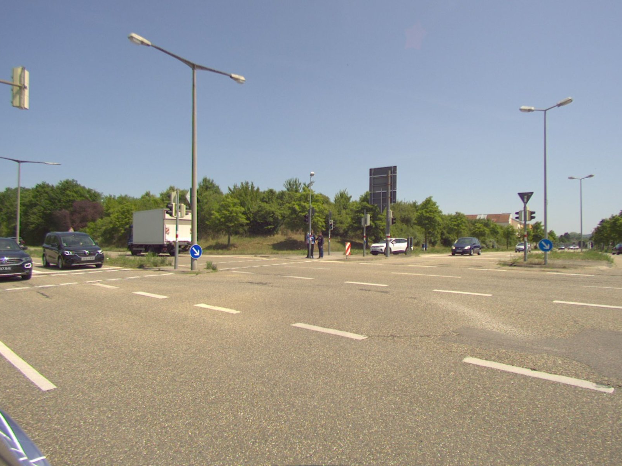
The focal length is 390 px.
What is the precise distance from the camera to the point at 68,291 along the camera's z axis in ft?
36.9

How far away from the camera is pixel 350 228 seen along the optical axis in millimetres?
54905

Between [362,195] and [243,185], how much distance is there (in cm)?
1627

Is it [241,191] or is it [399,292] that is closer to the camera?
[399,292]

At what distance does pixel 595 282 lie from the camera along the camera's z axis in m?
11.9

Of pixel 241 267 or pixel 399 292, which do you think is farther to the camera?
pixel 241 267

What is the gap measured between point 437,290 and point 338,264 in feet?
35.0

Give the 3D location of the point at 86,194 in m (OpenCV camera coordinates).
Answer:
(-42.06, -7.04, 73.01)

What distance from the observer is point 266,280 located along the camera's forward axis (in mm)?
13549

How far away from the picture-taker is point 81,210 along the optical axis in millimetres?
69823

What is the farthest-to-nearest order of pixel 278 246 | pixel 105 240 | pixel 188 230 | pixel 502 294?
pixel 105 240, pixel 278 246, pixel 188 230, pixel 502 294

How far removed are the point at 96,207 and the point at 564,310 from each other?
251 feet

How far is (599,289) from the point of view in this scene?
32.9 ft

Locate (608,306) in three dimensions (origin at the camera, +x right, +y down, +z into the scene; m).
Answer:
(6.06, 1.46, 7.84)

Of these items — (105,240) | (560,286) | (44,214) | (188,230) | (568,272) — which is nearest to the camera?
(560,286)

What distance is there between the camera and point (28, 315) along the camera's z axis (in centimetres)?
765

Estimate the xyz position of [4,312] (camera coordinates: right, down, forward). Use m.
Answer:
(-6.26, 1.59, 7.99)

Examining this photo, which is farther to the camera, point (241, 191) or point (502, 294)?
point (241, 191)

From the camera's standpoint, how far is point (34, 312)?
7.98 m

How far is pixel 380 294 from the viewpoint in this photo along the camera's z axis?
386 inches

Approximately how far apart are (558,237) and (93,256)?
21957mm

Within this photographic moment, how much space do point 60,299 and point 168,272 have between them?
22.8ft

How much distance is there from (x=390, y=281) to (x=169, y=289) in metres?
6.81
